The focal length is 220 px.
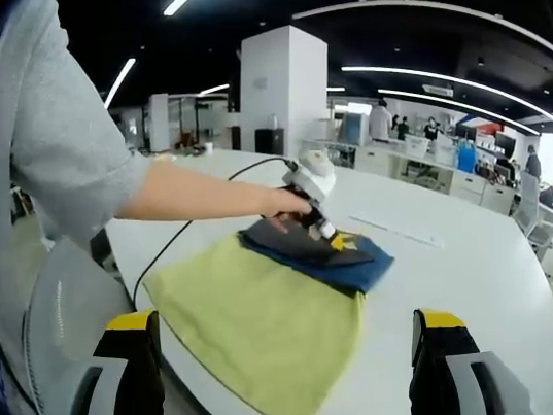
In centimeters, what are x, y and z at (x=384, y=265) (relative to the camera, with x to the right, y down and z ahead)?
(22.0, 11.6, 39.5)

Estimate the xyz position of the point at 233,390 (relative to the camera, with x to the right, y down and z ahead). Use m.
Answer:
(-0.054, 0.212, 0.184)

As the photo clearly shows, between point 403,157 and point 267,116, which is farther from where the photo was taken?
point 267,116

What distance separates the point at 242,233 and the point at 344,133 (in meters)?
2.398

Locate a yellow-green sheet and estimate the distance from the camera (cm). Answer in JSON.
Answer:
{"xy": [258, 325], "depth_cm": 28.1}

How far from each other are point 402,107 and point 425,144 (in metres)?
4.508

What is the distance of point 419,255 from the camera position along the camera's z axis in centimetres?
42.4

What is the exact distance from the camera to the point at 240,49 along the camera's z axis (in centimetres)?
325.5

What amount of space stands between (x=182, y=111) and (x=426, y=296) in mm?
7380

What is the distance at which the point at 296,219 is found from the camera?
15.29 inches

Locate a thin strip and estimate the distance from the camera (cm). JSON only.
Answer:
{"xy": [392, 230], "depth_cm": 54.1}

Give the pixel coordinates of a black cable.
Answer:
(172,240)

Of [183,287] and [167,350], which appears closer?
[167,350]

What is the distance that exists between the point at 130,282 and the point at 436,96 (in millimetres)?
7107

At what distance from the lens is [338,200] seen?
2.442ft

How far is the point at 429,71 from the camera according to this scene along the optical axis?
3.215 metres

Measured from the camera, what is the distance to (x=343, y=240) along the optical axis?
49.2cm

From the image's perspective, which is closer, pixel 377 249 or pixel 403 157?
pixel 377 249

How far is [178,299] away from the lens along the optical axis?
31.9 centimetres

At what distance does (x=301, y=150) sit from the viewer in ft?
10.515
